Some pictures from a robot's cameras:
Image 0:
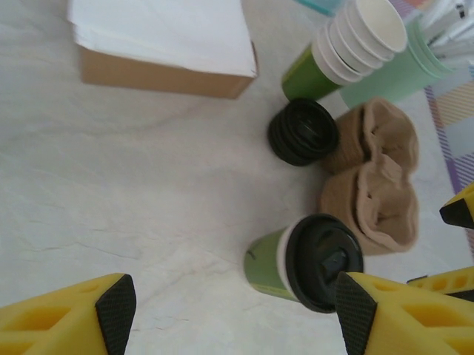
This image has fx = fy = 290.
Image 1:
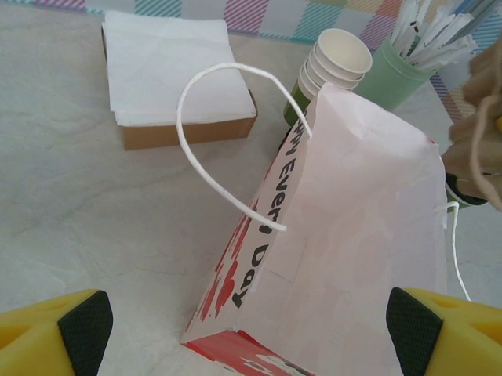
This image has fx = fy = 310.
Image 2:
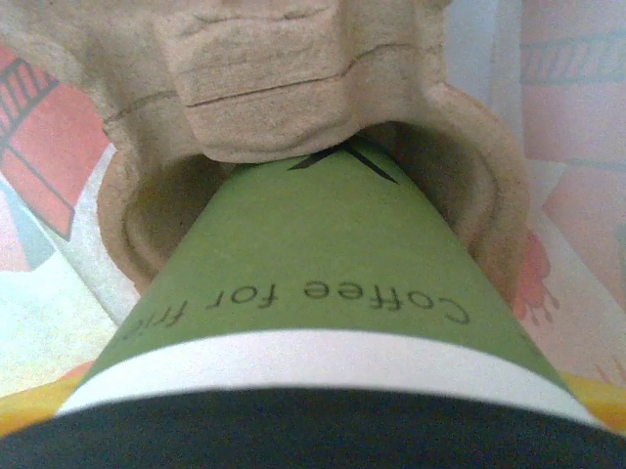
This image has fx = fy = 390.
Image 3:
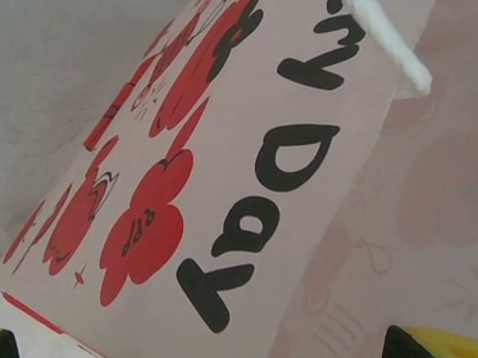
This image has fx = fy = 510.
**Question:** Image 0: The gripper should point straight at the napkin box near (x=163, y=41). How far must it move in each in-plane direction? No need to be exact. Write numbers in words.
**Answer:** left eight centimetres, up seven centimetres

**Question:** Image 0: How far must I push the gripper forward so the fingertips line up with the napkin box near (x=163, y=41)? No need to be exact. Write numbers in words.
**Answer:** twenty-nine centimetres

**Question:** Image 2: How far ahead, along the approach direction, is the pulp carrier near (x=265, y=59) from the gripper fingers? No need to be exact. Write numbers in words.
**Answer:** three centimetres

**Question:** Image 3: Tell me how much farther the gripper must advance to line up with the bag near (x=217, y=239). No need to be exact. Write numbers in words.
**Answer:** one centimetre

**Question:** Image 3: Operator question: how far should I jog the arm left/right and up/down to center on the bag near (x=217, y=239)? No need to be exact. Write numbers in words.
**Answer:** right zero centimetres, up two centimetres

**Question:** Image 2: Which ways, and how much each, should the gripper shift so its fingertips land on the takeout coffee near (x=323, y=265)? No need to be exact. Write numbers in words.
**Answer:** right zero centimetres, up four centimetres, back one centimetre

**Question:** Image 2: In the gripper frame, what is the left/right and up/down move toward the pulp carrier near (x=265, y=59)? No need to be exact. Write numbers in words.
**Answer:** left one centimetre, up seven centimetres

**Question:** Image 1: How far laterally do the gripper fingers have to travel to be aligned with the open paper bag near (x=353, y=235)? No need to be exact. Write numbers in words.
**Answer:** right twelve centimetres

